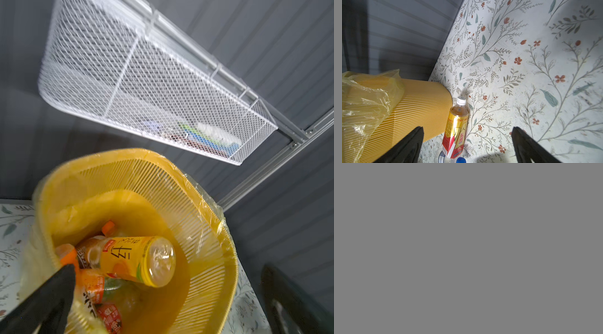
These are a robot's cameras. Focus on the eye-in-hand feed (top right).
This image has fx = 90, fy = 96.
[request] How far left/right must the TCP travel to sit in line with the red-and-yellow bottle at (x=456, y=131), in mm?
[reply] 33 mm left
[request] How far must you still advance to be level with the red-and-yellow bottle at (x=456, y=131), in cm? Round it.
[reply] 12 cm
